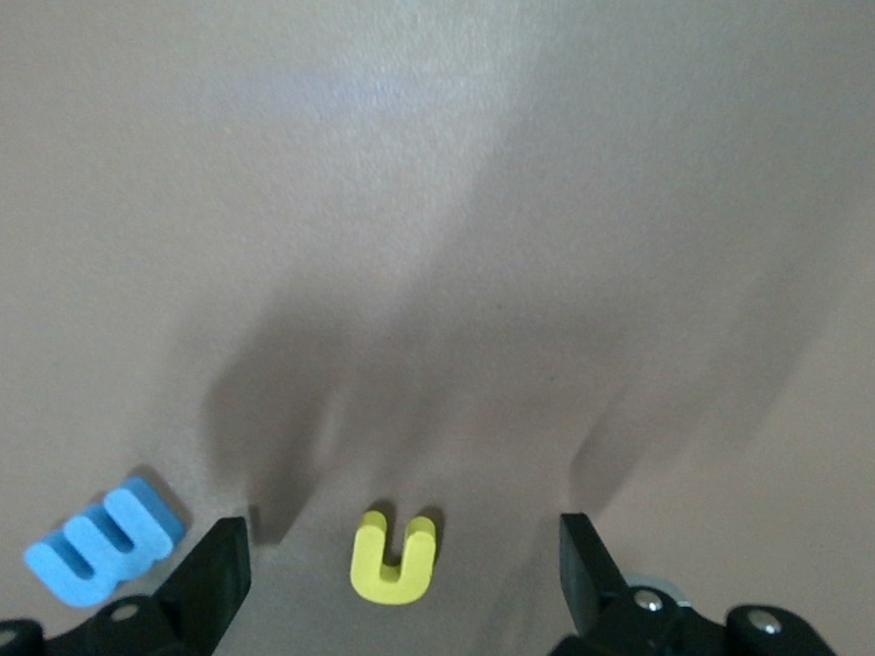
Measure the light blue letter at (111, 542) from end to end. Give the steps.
Actual size ≈ 3.8 cm
Opposite edges: (48, 586), (167, 504)
Apparent size = sqrt((167 - 48)^2 + (586 - 504)^2) = 145 px
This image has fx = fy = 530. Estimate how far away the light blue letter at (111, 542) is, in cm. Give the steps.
Depth = focal length * actual size / apparent size = 530 * 3.8 / 145 = 13.9 cm
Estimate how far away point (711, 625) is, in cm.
10.3
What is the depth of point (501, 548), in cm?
15.8
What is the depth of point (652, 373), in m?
0.15
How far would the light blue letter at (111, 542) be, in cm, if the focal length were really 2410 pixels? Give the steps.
Depth = focal length * actual size / apparent size = 2410 * 3.8 / 145 = 63.2 cm
